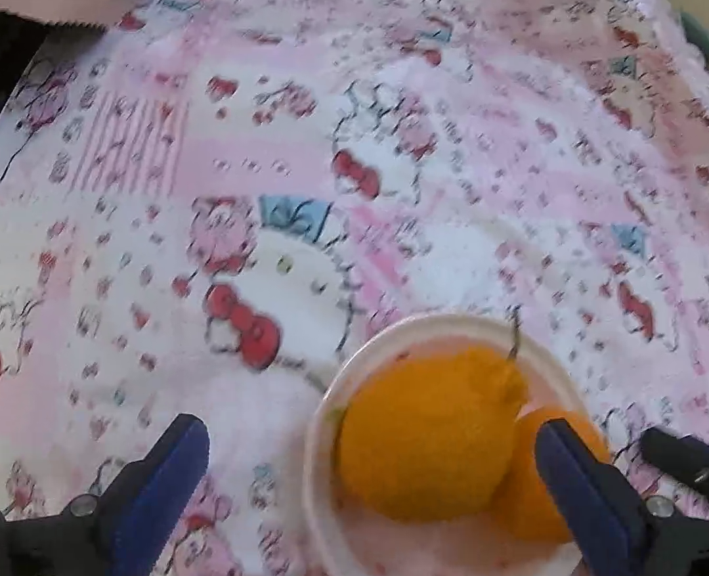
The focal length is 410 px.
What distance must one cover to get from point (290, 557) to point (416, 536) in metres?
0.075

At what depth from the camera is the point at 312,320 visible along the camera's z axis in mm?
245

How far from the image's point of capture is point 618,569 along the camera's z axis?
5.1cm

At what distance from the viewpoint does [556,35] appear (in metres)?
0.499

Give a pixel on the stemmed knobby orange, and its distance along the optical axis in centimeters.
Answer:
(424, 435), 16.1 centimeters

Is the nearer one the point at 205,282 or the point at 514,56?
the point at 205,282

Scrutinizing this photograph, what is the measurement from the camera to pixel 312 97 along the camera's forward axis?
12.96 inches

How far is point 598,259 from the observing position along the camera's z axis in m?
0.324

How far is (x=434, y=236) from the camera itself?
30.3 cm

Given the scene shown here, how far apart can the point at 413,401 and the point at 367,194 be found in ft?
0.606

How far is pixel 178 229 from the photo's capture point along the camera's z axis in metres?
0.248

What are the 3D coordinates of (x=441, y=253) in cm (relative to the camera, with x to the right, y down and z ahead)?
(6.5, -2.6, 29.7)

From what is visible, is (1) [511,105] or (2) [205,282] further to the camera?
(1) [511,105]

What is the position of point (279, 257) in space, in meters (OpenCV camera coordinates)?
(-0.048, -0.020, 0.259)

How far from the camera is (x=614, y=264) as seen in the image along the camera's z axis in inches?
12.79

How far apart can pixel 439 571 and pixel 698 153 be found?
25.51 inches

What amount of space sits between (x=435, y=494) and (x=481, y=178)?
27.2 cm

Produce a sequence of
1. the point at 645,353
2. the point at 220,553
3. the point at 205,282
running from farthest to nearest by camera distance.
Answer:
the point at 645,353
the point at 205,282
the point at 220,553
